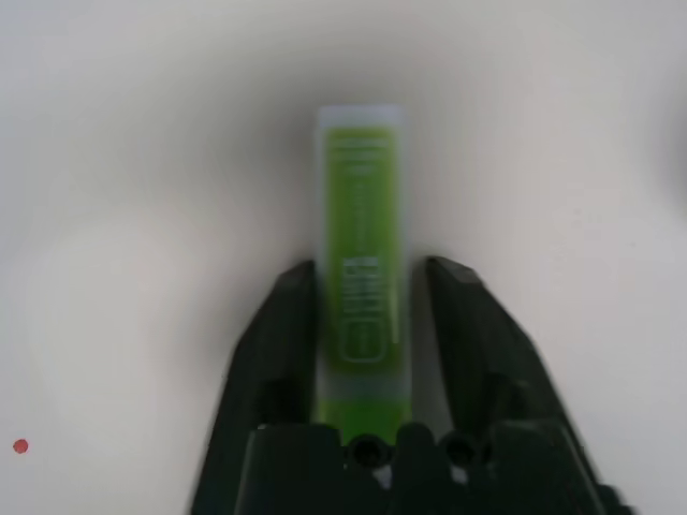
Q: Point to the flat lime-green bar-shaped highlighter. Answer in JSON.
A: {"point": [364, 291]}
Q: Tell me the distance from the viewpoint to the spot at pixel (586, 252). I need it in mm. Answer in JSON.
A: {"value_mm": 112}
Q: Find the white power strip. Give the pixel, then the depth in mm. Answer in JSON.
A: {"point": null, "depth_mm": null}
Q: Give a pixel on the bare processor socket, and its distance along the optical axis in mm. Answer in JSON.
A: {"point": null, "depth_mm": null}
